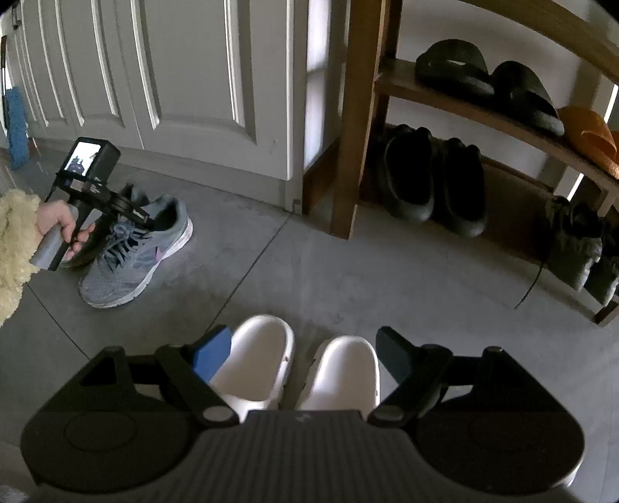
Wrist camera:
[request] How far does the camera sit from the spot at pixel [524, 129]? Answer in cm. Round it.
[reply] ~26 cm
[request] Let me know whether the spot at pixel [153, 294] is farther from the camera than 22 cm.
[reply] Yep
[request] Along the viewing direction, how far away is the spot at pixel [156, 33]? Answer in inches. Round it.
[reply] ~14 in
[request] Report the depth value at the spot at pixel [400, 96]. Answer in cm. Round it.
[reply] ~31 cm
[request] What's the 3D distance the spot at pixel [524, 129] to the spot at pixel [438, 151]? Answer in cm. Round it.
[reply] ~21 cm
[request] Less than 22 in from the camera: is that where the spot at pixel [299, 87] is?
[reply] Yep
